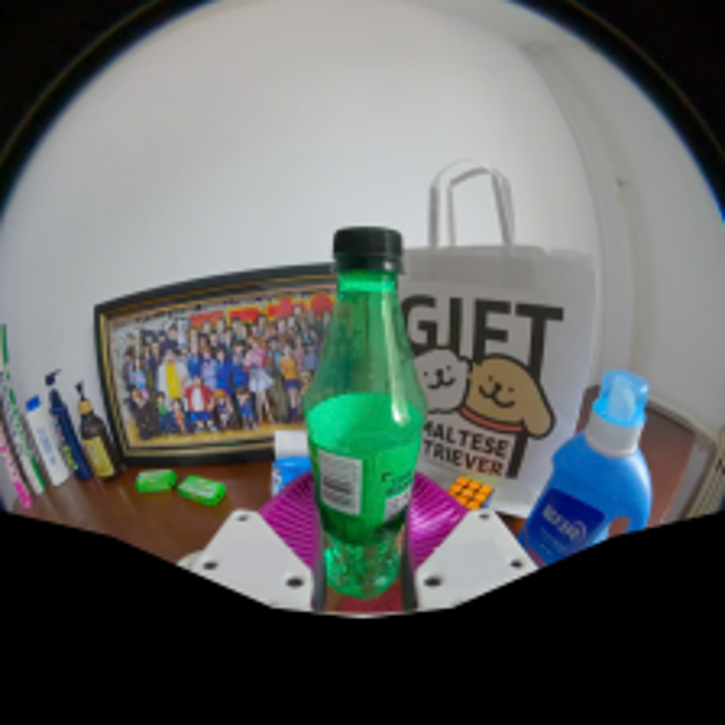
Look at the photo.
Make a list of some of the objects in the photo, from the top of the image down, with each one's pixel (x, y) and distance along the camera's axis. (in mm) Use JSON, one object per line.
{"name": "white gift bag", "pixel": [503, 338], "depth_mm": 292}
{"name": "framed group photo", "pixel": [202, 370], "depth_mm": 466}
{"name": "green packet", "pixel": [153, 480], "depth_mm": 371}
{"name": "green packet", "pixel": [202, 490], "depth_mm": 369}
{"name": "orange puzzle cube", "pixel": [467, 490], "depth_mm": 320}

